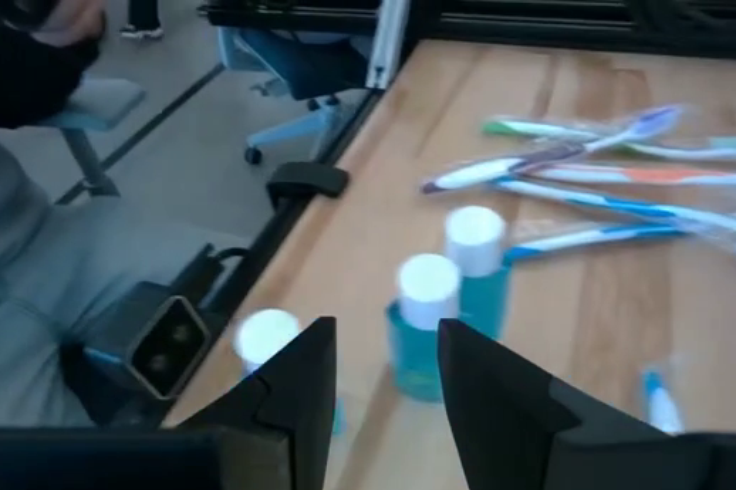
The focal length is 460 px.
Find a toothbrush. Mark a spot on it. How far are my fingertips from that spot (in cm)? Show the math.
Where the fingertips would meet: pixel (388, 335), depth ≈ 10.9 cm
Toothbrush: pixel (658, 120), depth ≈ 31.5 cm
Ahead = object depth − fingertip depth = 31.5 − 10.9 = 20.6 cm
Right of the fingertips ≈ 20.7 cm
Down from the fingertips ≈ -11.4 cm
Distance = √(ahead² + right² + down²) = √(20.6² + 20.7² + (-11.4)²) = 31.3 cm
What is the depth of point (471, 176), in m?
0.316
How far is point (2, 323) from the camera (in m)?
0.562
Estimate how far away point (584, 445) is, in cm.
5.3
